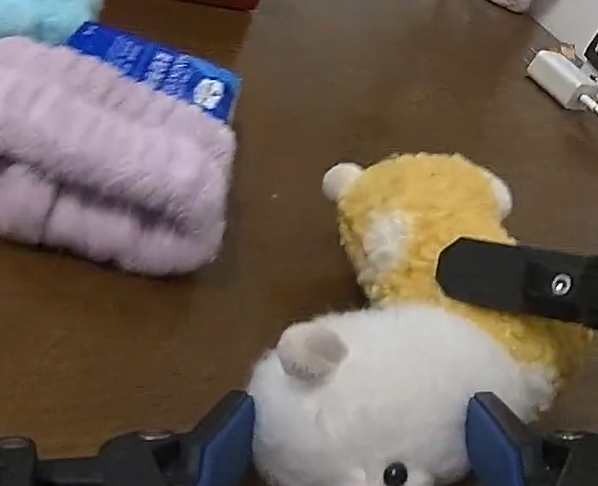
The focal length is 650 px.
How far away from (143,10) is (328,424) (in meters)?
0.284

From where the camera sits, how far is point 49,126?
186 millimetres

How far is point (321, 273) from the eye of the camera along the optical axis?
24.6 centimetres

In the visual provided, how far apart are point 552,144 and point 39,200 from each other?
1.246ft

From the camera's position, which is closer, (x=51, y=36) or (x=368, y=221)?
(x=368, y=221)

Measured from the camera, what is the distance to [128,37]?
0.861 ft

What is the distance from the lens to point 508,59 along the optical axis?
1.892 feet

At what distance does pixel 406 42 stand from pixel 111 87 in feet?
1.096

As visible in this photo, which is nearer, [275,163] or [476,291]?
[476,291]

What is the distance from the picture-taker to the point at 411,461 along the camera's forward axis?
14.4cm

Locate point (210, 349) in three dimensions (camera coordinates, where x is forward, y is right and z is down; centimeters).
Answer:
(19.9, -2.8, 3.3)

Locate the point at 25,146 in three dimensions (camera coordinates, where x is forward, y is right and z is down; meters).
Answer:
(0.185, -0.084, -0.029)

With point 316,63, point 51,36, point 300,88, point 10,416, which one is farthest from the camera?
point 316,63

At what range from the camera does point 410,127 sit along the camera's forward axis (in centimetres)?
37.3

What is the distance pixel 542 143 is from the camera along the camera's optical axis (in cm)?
45.0

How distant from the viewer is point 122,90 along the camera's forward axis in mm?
209

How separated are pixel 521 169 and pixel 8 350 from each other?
0.328m

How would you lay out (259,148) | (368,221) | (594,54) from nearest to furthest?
(368,221)
(259,148)
(594,54)

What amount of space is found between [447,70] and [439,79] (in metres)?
0.030

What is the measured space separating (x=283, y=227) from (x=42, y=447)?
0.134m

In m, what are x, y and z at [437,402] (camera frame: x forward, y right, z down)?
(0.146, 0.032, 0.037)

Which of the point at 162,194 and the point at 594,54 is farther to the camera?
the point at 594,54

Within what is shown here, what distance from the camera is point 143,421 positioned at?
0.561 feet
